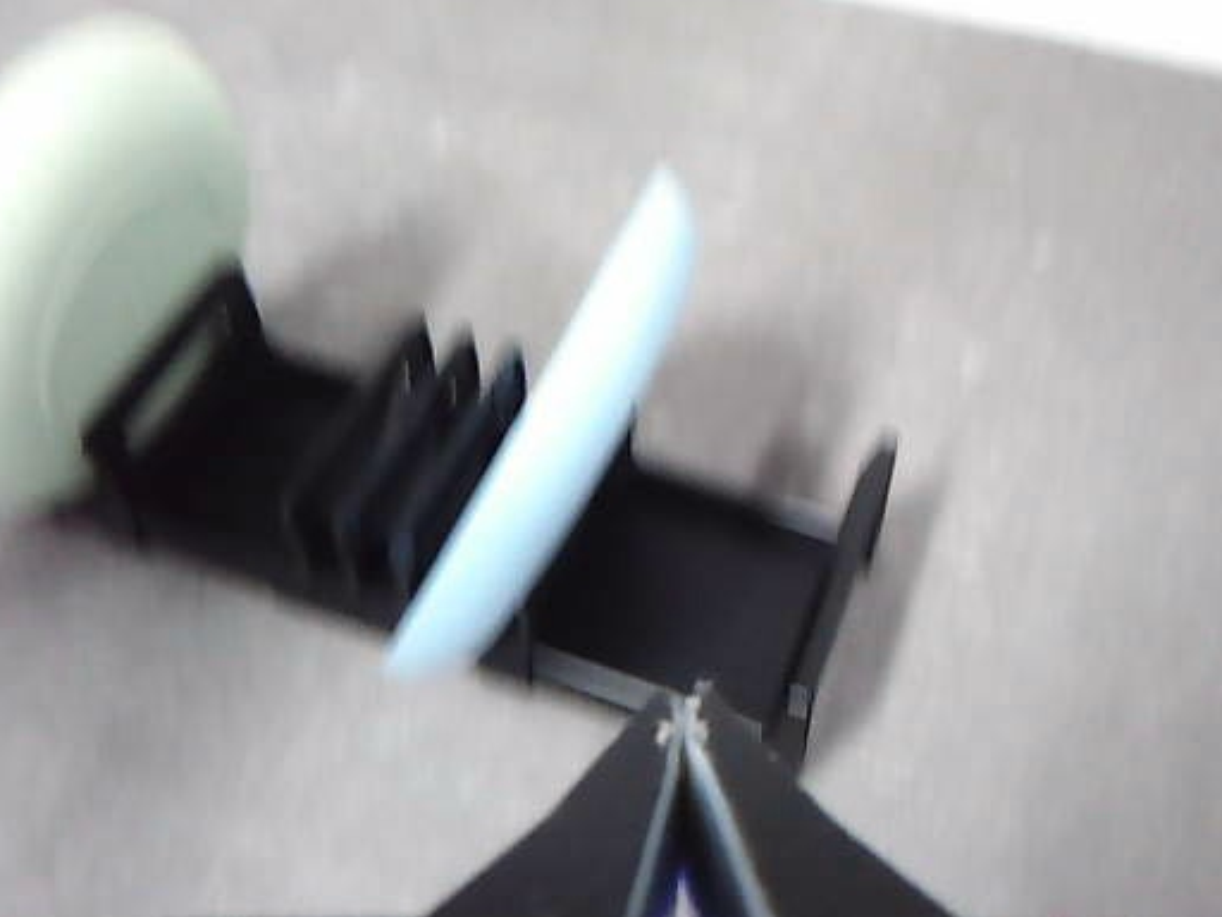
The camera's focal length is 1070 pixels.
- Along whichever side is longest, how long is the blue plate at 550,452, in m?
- Roughly 0.17 meters.
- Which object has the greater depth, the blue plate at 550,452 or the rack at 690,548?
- It's the rack.
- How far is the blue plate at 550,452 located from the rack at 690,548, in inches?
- Somewhere around 7 inches.
